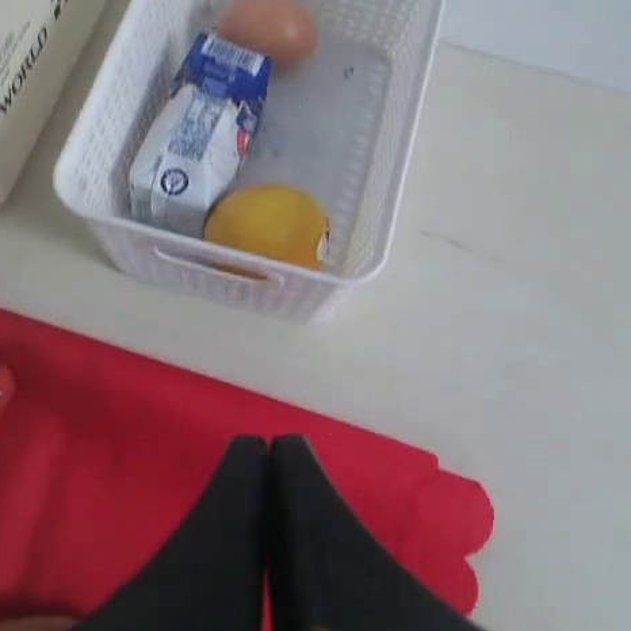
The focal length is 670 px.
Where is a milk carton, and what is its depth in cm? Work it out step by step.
Position in the image: (197, 129)
Opposite edges: (157, 116), (244, 160)
Size in the image = √((244 - 157)² + (160 - 116)²) = 97 px
Physical size ≈ 5.0 cm
Distance from the camera = focal length × physical size / size in the image = 670 × 5.0 / 97 = 34.5 cm
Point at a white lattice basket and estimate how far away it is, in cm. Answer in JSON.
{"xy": [241, 278], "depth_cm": 31.4}
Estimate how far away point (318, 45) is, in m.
0.422
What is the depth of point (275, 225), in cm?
32.1
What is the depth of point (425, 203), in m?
0.398
